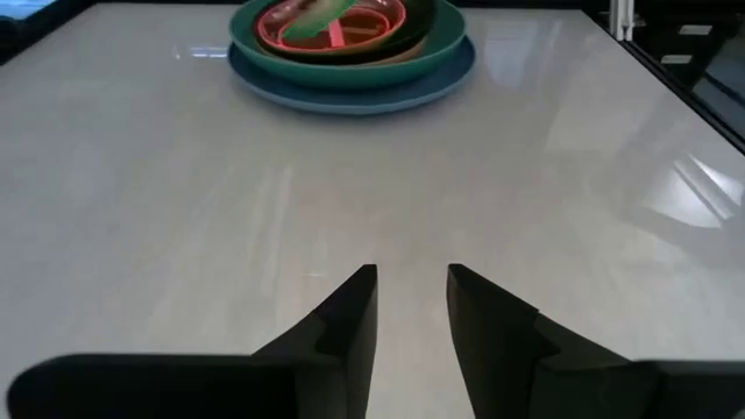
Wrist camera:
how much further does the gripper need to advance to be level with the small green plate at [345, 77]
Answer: 25.0 centimeters
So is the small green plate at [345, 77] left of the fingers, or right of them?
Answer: left
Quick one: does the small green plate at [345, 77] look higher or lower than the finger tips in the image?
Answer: higher
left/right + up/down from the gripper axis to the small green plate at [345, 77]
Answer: left 3.8 centimeters and up 5.5 centimeters
